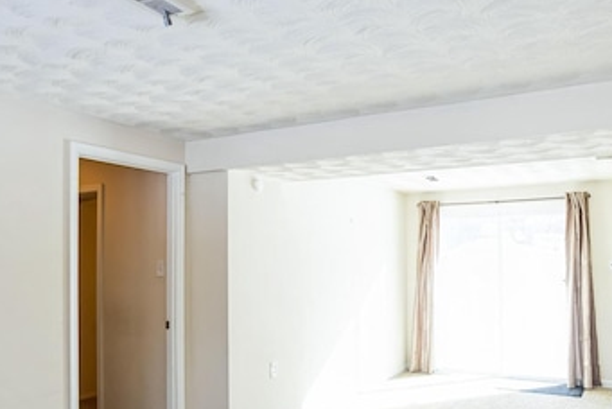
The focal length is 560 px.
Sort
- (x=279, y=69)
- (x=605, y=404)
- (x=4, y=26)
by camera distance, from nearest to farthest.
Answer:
(x=4, y=26), (x=279, y=69), (x=605, y=404)

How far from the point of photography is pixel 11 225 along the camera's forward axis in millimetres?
3100

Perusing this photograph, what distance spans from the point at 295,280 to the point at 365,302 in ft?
4.80

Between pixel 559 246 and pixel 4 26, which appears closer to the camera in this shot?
pixel 4 26

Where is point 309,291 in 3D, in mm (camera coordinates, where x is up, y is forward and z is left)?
(-796, 5001, -40)

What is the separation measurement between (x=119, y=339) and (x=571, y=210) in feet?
15.8

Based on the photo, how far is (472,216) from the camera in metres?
6.75

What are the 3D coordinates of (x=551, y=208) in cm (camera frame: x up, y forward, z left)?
(-6, 632, -283)

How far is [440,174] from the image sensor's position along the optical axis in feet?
18.8

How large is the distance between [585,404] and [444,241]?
2.53m

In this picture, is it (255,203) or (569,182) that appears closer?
(255,203)

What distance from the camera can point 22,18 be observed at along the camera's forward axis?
2263 mm

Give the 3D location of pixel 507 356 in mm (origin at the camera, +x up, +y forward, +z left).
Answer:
(-1804, 6377, -2391)

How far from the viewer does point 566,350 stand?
238 inches

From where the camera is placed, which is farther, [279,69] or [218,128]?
[218,128]

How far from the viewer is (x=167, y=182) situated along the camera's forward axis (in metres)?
4.30

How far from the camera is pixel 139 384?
445 centimetres

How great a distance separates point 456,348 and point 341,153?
13.3ft

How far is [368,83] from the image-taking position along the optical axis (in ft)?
9.67

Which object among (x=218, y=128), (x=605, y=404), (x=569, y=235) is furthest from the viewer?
(x=569, y=235)

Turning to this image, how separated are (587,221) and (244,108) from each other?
14.3 feet

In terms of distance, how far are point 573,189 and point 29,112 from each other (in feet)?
17.7

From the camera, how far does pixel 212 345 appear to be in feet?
13.4
